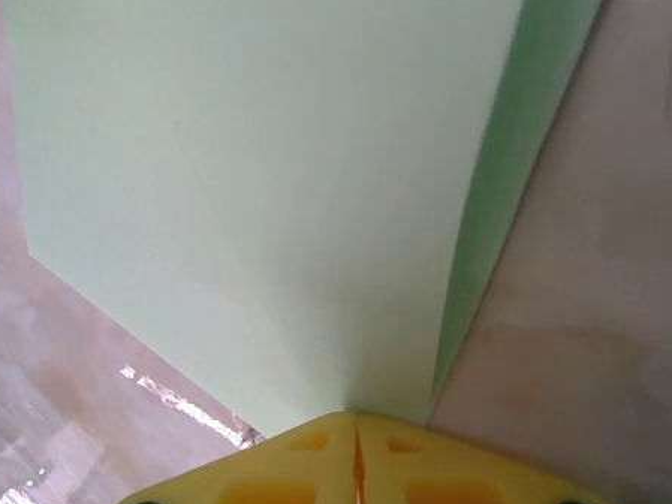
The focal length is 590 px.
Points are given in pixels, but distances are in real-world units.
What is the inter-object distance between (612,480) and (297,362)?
0.157 ft

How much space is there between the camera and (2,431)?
21.1 cm

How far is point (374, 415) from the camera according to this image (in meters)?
0.09

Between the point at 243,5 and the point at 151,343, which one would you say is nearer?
the point at 243,5

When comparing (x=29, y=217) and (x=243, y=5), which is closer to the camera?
(x=243, y=5)

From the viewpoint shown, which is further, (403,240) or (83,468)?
(83,468)

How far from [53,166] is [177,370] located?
4.7 centimetres

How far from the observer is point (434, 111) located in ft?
0.21

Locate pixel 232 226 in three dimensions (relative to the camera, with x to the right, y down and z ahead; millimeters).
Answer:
(-16, -4, 91)

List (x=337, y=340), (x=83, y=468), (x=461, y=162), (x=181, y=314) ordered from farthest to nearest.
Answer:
1. (x=83, y=468)
2. (x=181, y=314)
3. (x=337, y=340)
4. (x=461, y=162)

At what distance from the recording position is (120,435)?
151 millimetres

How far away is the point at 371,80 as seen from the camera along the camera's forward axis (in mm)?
66

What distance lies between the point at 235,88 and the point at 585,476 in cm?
6.6

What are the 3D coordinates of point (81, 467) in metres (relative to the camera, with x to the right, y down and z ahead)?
(-0.074, 0.063, 0.178)

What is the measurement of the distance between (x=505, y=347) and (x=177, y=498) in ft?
0.13

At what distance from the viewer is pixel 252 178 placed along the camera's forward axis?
84 millimetres

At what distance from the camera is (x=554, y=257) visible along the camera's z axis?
6.2 cm

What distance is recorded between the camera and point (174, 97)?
3.41 inches

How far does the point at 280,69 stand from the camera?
0.239 feet

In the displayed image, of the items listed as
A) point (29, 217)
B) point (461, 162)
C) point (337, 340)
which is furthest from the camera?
point (29, 217)

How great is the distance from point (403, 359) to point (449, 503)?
1.9 centimetres

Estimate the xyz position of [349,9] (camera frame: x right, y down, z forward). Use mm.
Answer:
(1, -27, 64)

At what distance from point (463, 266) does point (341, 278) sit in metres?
0.02
